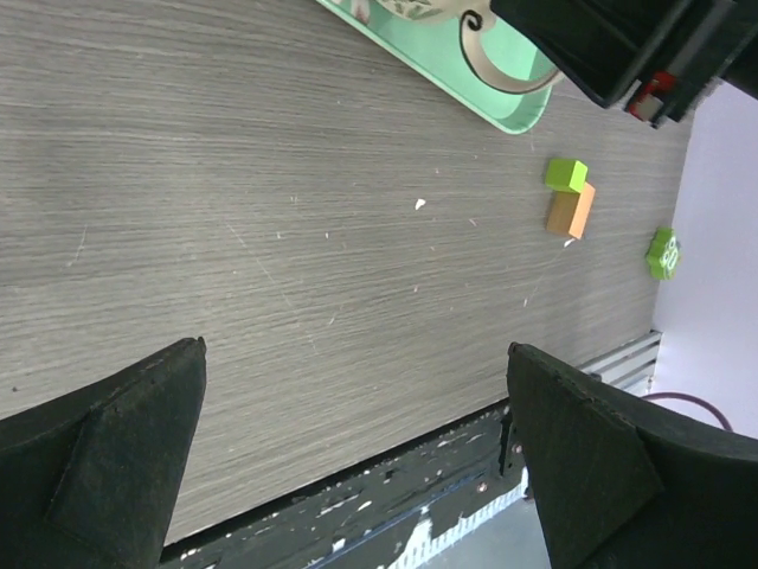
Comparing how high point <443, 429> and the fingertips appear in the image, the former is lower.
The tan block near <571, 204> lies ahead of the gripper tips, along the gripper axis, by 10.9 inches.
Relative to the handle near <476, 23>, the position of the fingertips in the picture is lower.
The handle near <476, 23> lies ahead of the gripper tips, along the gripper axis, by 7.5 inches.
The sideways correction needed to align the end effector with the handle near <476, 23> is 2.4 inches right.
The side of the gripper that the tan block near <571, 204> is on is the right.
